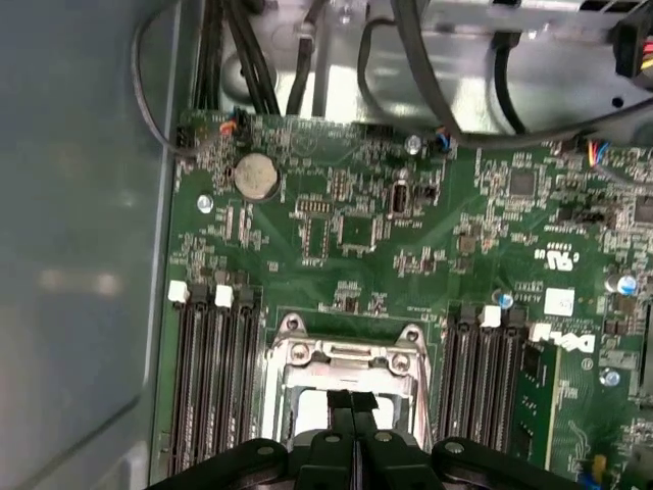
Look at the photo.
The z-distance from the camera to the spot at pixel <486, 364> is 18.4 cm.
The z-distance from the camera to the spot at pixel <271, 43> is 20.6 cm.
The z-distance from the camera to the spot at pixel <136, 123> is 15.8 cm.
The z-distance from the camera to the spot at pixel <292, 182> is 18.9 cm.
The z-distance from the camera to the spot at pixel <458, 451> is 10.5 cm.
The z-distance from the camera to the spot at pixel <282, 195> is 18.9 cm.
